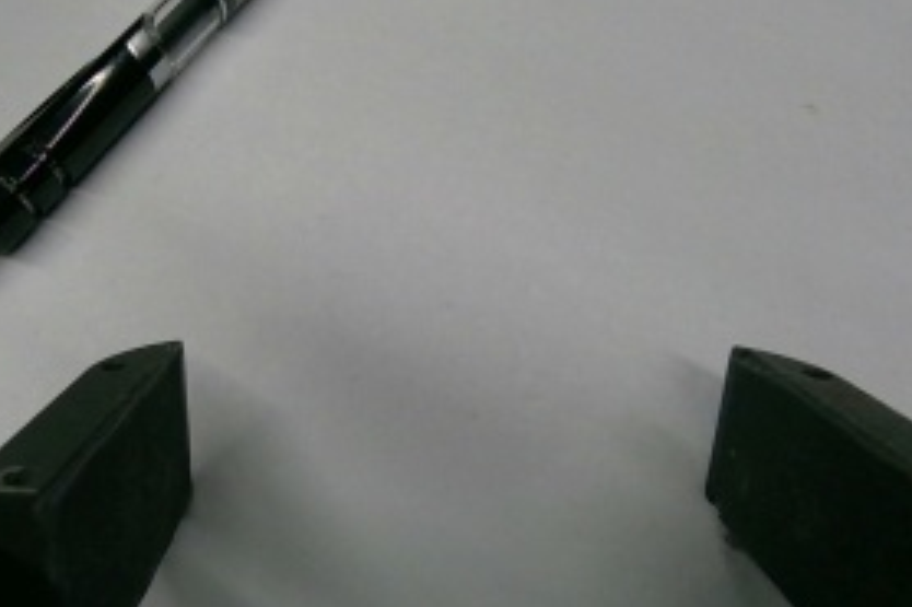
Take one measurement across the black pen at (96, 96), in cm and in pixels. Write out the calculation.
True size ~ 1.3 cm
Edges: (76, 76), (127, 127)
Size in pixels = sqrt((127 - 76)**2 + (127 - 76)**2) = 72 px
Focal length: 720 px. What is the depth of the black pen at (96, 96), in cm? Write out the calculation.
Distance = focal length * true size / size in pixels = 720 * 1.3 / 72 = 13.0 cm
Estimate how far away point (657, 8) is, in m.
0.15
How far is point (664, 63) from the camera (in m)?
0.15
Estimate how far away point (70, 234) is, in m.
0.12
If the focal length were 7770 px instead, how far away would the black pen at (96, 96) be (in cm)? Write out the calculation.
Distance = focal length * true size / size in pixels = 7770 * 1.3 / 72 = 140.3 cm
